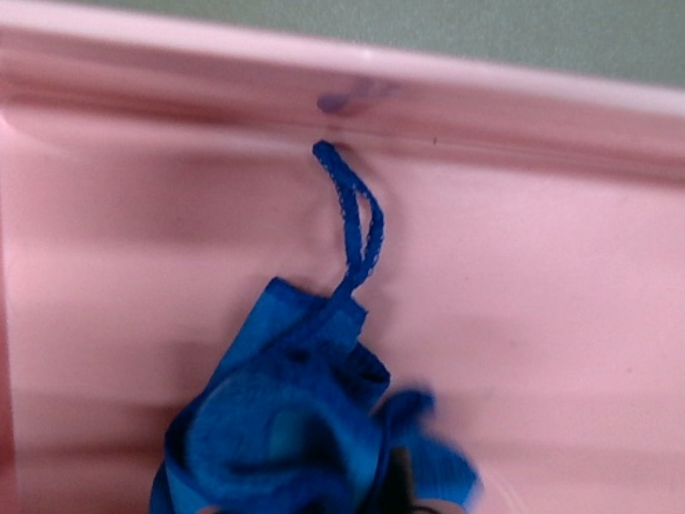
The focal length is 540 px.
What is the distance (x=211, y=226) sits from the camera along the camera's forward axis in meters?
0.17

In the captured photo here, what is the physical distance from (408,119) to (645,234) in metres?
0.09

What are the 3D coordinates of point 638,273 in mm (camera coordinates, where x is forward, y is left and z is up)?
(172, -99, -5)

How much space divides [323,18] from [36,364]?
0.487 feet

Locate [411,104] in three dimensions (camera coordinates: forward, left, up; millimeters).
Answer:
(143, -18, 41)

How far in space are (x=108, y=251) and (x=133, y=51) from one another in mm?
71

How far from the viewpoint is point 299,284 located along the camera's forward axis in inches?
6.98

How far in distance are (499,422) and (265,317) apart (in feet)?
0.30

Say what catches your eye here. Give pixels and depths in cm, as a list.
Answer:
- thin blue material (292, 460): 15.3 cm

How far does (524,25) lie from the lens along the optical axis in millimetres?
155

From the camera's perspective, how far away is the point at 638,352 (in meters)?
0.18

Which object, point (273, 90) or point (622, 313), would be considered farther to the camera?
point (622, 313)

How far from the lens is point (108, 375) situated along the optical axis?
0.19 metres

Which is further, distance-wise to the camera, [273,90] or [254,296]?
[254,296]

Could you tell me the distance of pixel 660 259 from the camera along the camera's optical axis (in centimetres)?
17.1

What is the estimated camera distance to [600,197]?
0.17 meters

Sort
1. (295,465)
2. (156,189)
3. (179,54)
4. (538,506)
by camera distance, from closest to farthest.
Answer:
(179,54)
(295,465)
(156,189)
(538,506)

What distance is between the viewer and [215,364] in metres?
0.18
